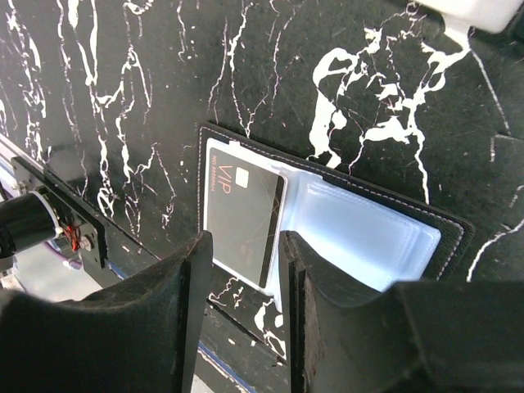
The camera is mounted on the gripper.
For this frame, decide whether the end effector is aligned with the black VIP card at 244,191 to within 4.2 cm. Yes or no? Yes.
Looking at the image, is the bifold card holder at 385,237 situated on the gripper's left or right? Right.
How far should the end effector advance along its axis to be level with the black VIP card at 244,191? 4.3 cm.
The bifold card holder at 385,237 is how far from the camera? 15.0 cm.
